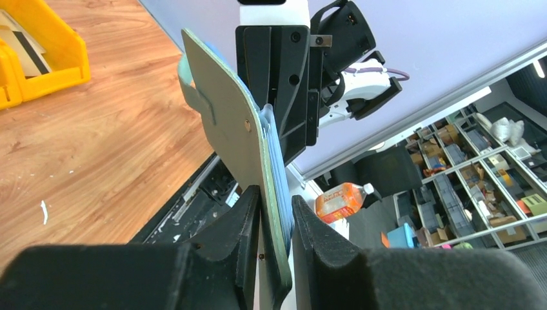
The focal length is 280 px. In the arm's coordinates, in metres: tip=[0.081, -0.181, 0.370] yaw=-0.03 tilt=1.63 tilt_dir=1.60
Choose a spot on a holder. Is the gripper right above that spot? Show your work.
Holder: pixel (220, 97)
Going straight down, the gripper lands: below the picture
Error right in the picture ≈ -0.045 m
Error up in the picture ≈ 0.044 m
Picture right, in the arm's axes = (cos(yaw), sin(yaw)) = (cos(-0.03), sin(-0.03)) = (1.000, -0.030)
Picture up, in the arm's axes = (-sin(yaw), cos(yaw)) = (0.030, 1.000)
Move = error right · picture right + error up · picture up = -0.045 · (1.000, -0.030) + 0.044 · (0.030, 1.000) = (-0.044, 0.045) m
New position = tip + move = (0.081, -0.181) + (-0.044, 0.045) = (0.037, -0.136) m
Distance to move = √((-0.044)² + 0.045²) = 0.063 m
Lined up (within 0.02 m)? 0.063 ≥ 0.02, so no
